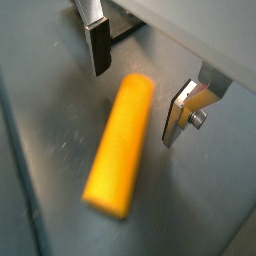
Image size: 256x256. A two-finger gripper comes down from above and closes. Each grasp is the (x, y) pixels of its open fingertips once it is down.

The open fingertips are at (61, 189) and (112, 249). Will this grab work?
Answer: No

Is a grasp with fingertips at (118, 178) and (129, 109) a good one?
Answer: No

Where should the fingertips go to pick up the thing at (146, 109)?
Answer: [[97, 131], [154, 150]]

